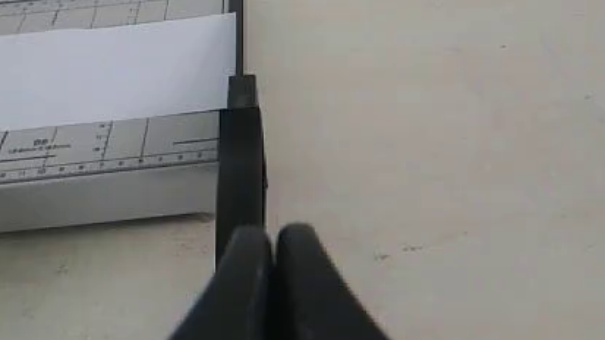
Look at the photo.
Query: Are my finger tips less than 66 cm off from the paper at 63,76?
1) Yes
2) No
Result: 1
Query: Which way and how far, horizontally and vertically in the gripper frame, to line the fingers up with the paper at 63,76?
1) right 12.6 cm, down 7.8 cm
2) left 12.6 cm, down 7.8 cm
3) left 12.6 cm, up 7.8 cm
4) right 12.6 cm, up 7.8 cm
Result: 2
